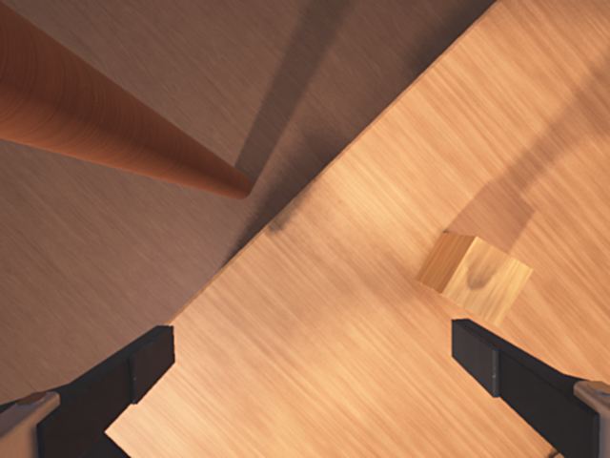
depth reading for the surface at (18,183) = 95.3 cm
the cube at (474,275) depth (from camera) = 12.6 cm
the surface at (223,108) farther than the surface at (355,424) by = 78.6 cm
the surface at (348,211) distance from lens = 15.5 cm
